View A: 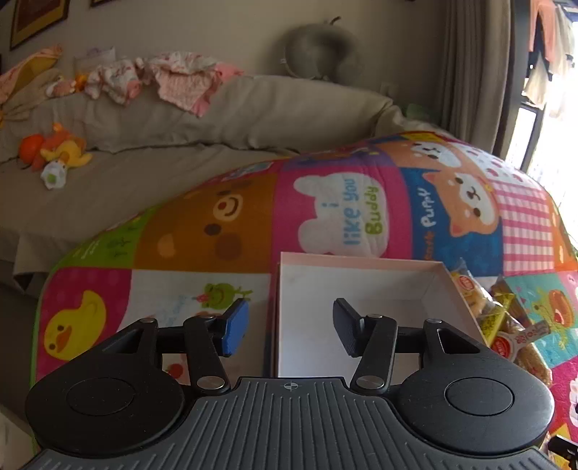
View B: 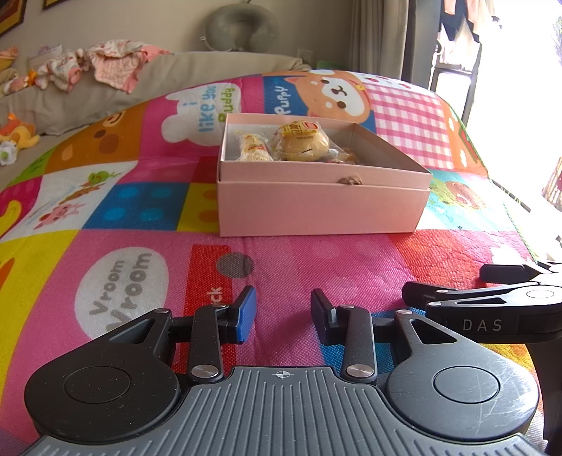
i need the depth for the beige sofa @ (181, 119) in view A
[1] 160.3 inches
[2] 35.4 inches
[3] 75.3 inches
[2] 35.4 inches
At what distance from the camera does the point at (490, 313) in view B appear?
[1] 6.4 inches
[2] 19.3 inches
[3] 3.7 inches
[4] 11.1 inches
[3] 3.7 inches
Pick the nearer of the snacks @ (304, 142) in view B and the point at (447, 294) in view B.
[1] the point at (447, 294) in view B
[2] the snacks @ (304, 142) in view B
[1] the point at (447, 294) in view B
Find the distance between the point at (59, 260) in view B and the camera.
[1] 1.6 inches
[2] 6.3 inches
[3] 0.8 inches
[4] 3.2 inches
[2] 6.3 inches
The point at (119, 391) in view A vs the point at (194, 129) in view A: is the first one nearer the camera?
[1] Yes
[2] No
[1] Yes
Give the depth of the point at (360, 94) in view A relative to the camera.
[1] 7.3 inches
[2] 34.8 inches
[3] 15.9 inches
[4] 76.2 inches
[2] 34.8 inches
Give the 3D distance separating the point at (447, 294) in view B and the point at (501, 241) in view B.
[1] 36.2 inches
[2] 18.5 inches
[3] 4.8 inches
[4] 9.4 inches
[4] 9.4 inches
